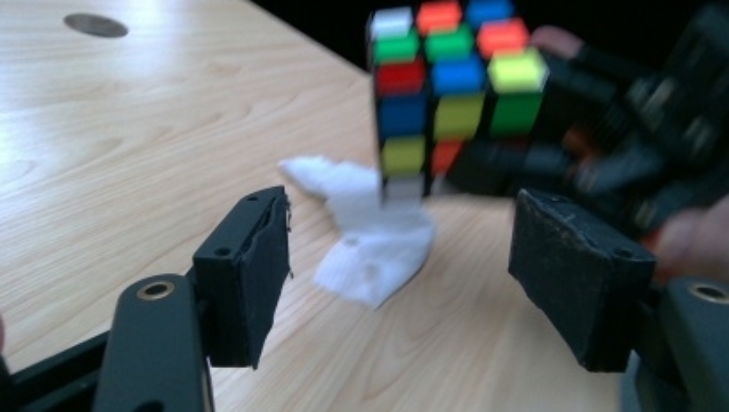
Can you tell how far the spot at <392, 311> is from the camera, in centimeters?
23.0 cm
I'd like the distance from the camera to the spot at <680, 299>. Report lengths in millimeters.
63 mm
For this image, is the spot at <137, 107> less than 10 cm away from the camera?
no
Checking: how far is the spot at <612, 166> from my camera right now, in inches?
6.1 in
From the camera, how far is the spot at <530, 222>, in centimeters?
9.3 cm
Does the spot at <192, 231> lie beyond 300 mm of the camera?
no
